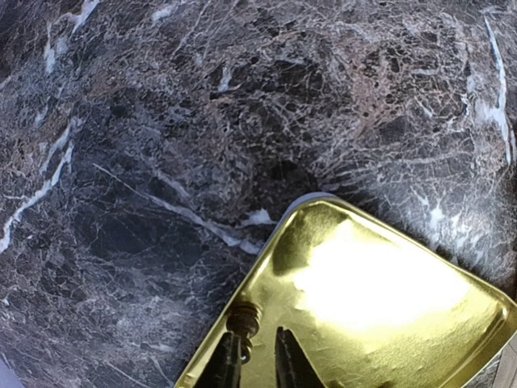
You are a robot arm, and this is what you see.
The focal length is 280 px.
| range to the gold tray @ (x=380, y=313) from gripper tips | 2.5 inches |
